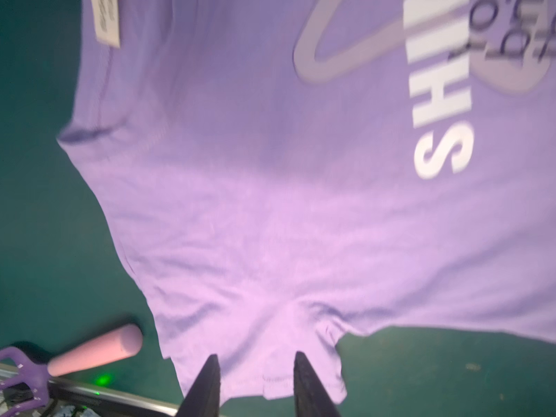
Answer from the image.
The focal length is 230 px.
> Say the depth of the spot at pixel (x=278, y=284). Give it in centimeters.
Approximately 20 centimeters.
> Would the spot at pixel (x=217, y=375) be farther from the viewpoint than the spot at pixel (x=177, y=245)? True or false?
False.
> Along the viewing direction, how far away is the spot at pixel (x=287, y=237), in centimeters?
Approximately 18 centimeters.
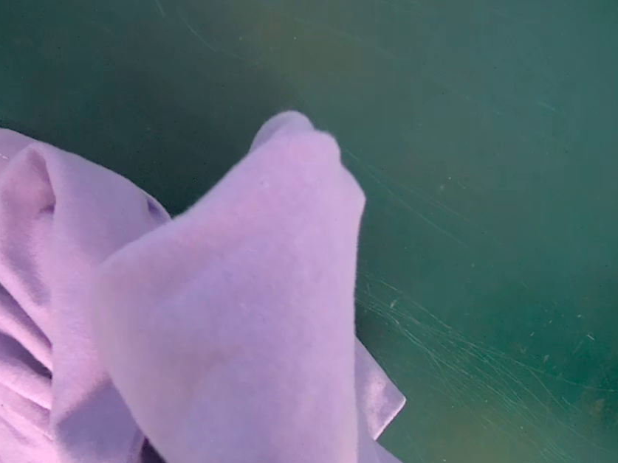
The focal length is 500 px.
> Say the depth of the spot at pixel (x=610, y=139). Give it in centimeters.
Approximately 32 centimeters.
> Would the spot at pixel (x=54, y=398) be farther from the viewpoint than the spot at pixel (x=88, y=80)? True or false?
False.
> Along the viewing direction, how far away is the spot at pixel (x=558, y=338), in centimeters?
Approximately 31 centimeters.
